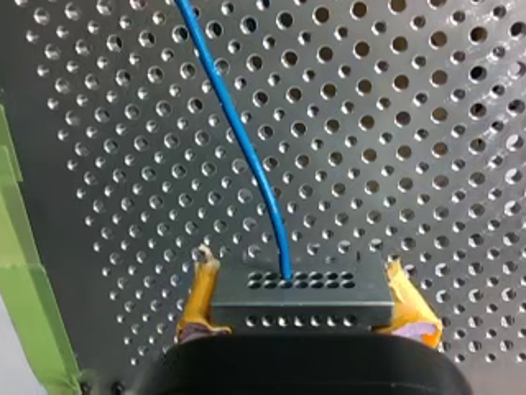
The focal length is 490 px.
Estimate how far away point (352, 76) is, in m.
0.276
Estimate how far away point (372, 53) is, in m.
0.270
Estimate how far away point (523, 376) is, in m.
0.340
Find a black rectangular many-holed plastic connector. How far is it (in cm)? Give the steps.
Location: (336, 300)
Edges: (214, 297), (390, 297)
Size in pixels = 390 - 214 = 176 px
Physical size ≈ 4.0 cm
Depth = focal length × physical size / size in pixels = 490 × 4.0 / 176 = 11.1 cm
